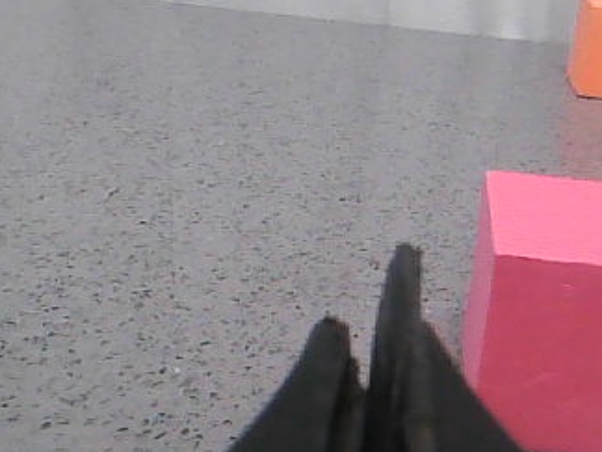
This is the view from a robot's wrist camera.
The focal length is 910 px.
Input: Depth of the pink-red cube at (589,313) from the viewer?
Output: ~0.24 m.
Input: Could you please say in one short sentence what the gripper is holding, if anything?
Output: The gripper does not appear to be holding anything.
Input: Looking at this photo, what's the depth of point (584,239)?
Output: ~0.24 m.
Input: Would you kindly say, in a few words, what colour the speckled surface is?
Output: Grey with dark specks
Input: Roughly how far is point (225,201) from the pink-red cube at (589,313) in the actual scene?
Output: ~0.20 m.
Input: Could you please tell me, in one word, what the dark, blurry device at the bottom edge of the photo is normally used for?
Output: Gripping
